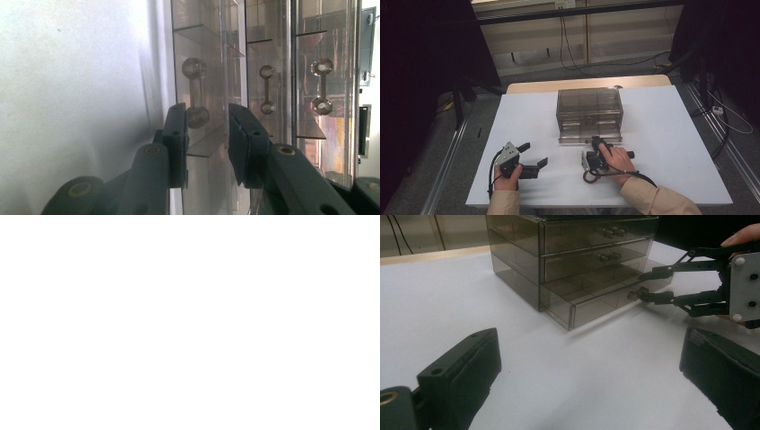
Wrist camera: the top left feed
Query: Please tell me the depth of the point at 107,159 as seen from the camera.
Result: 8.4 cm
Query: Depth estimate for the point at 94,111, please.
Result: 7.9 cm
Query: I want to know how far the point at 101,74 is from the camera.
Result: 8.2 cm
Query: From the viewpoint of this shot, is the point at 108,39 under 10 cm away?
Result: Yes
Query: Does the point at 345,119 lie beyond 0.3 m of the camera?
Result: No
